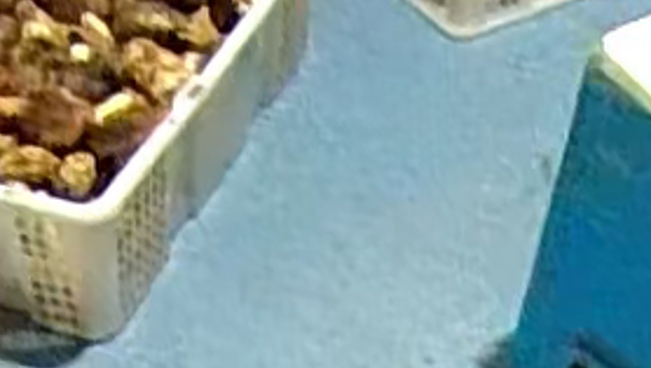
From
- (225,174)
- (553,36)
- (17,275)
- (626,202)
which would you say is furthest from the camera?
(553,36)

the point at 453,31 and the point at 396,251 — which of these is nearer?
the point at 396,251

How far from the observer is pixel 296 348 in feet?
3.65

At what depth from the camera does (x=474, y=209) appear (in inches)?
48.53

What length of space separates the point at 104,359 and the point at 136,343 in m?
0.03

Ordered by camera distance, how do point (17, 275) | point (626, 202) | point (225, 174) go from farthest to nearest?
point (225, 174) → point (17, 275) → point (626, 202)

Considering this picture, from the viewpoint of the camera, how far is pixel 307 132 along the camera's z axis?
129.0cm

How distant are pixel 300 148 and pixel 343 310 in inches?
7.14

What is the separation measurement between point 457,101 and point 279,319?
32.7 cm

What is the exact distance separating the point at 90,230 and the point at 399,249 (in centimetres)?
29.1

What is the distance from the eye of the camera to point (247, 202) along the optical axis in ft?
4.01

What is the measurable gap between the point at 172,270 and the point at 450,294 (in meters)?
0.22

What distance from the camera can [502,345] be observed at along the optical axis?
43.50 inches

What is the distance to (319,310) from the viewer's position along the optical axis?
1147mm

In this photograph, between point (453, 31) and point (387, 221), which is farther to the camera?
point (453, 31)

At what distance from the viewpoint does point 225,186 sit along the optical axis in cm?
122.3

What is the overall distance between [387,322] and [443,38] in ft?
1.21

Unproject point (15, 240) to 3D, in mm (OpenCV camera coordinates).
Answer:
(-222, 40, 1051)

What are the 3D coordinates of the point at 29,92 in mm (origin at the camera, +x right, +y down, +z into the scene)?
(-235, -73, 1155)

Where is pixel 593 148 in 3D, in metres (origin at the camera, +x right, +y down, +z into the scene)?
(0.166, -0.022, 0.894)

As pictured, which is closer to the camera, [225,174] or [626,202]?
[626,202]

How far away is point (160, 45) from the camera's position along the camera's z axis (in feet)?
3.89

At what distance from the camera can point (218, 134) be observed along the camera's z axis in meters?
1.24
